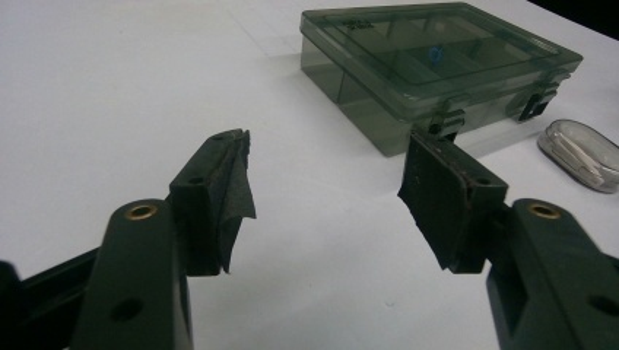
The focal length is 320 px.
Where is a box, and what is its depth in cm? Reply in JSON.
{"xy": [456, 80], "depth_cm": 20.4}
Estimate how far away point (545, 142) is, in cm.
24.3
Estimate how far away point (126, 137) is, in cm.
19.5
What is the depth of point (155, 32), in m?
0.290
